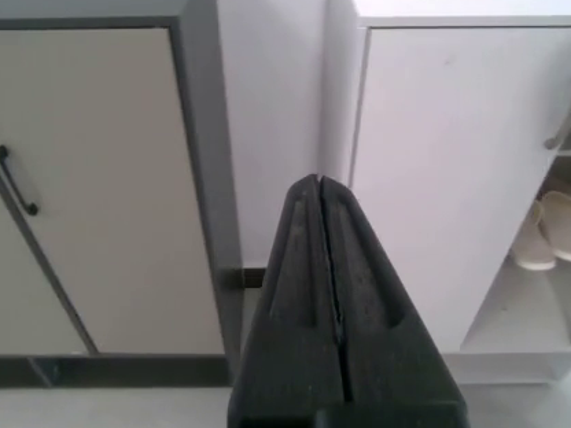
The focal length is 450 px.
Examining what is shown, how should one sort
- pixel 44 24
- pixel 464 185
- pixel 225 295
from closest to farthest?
pixel 44 24
pixel 464 185
pixel 225 295

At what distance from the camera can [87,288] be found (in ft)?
2.48

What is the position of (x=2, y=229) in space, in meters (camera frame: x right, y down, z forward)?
(-0.413, 0.023, 0.660)

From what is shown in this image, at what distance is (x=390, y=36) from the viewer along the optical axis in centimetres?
45.7

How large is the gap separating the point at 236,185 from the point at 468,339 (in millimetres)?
578

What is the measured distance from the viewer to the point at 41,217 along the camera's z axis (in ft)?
2.10

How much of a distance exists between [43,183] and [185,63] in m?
0.27

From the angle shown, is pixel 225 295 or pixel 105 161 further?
pixel 225 295

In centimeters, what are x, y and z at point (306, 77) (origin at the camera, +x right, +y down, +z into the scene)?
(3.6, -24.2, 80.9)

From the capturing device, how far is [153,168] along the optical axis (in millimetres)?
575

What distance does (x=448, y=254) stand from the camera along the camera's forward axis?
70.2 centimetres

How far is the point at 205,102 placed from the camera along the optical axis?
23.18 inches

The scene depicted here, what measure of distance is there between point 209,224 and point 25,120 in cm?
25.8

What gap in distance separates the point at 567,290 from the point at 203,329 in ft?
2.44

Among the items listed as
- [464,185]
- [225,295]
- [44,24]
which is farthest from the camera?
[225,295]

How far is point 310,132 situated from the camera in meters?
0.89

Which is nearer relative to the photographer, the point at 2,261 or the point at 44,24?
the point at 44,24

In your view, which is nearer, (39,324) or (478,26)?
(478,26)

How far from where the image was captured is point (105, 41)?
1.517ft

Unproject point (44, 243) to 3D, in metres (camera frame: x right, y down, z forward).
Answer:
(-0.360, 0.044, 0.678)

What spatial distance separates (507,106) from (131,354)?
2.597 ft

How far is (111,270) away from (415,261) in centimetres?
47.5

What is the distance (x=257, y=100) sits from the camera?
2.767 ft
